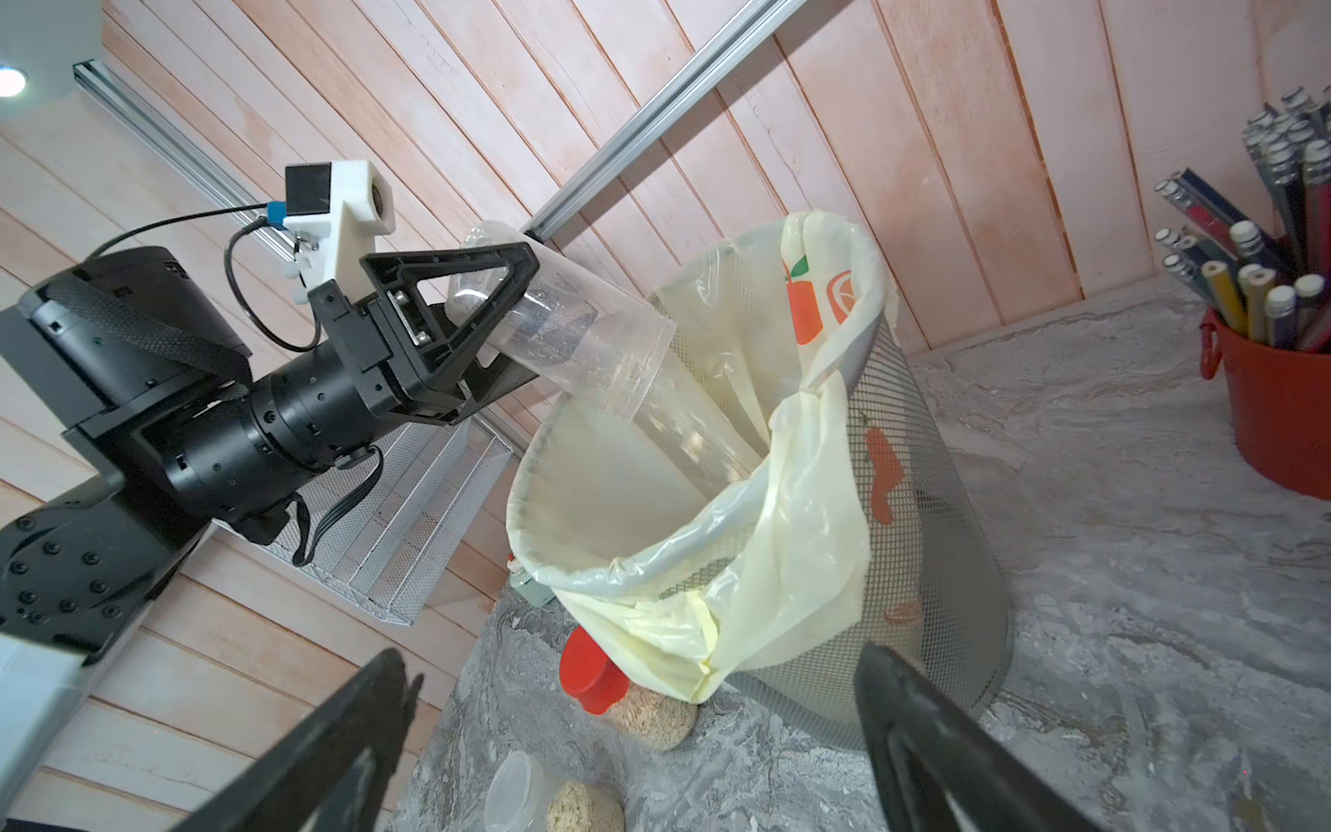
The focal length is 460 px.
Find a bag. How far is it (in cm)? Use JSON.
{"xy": [704, 584], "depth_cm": 19.9}
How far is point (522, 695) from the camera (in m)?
0.641
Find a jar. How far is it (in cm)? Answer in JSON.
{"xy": [654, 717], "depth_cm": 41.1}
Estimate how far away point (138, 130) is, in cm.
69.0
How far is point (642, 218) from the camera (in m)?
0.580
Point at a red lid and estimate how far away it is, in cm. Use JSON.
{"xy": [593, 680], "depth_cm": 38.6}
